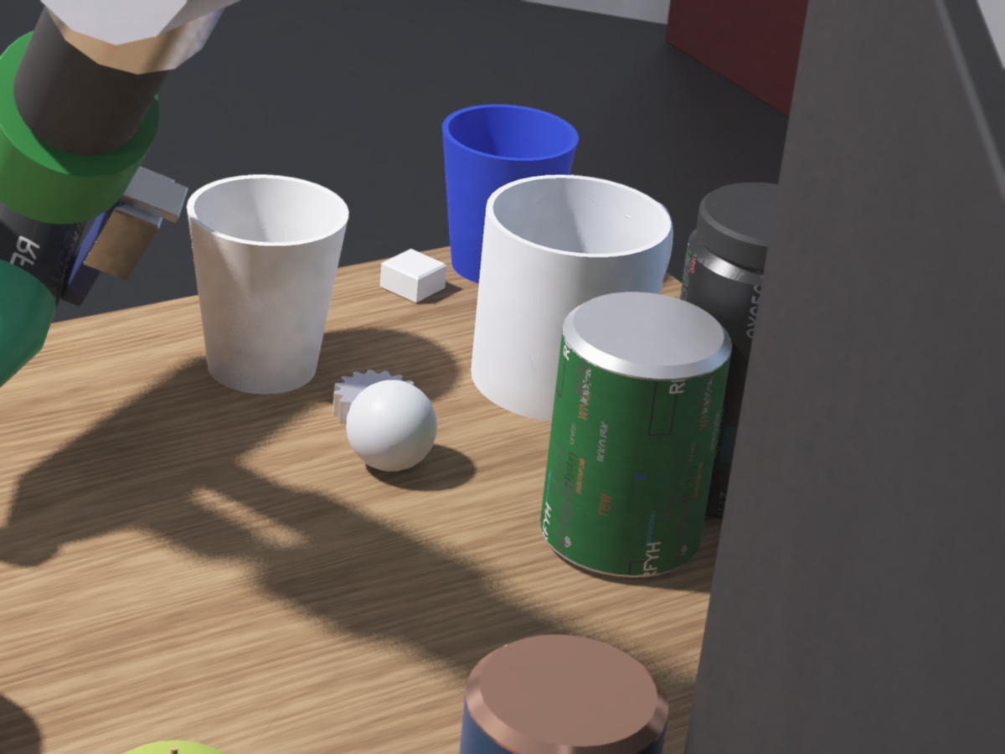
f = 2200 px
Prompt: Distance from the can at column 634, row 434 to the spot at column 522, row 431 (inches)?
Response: The spot at column 522, row 431 and the can at column 634, row 434 sit about 6 in from each other.

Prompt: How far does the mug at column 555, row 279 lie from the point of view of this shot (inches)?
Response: The mug at column 555, row 279 is at a depth of 42 in.

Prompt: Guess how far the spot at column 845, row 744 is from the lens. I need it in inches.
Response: The range from the camera to the spot at column 845, row 744 is 16 in.

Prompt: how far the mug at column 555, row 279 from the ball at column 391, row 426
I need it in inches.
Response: Straight-line distance, the mug at column 555, row 279 to the ball at column 391, row 426: 4 in.

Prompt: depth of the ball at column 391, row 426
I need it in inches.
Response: The ball at column 391, row 426 has a depth from the camera of 40 in.

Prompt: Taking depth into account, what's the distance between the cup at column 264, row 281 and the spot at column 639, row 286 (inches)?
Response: The actual distance between the cup at column 264, row 281 and the spot at column 639, row 286 is close to 7 in.

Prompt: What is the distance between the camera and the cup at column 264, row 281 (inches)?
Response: The cup at column 264, row 281 lies at roughly 41 in from the camera.

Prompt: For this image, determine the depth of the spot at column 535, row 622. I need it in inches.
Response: In this image, the depth of the spot at column 535, row 622 is roughly 37 in.

